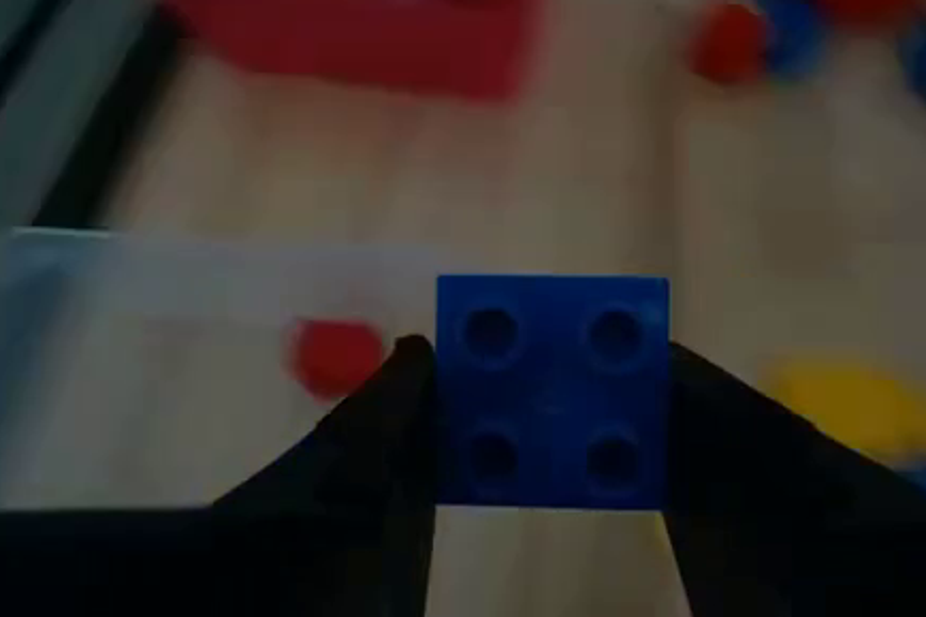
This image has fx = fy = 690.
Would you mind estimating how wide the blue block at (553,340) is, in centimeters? 3.0
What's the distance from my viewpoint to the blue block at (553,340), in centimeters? 8.8
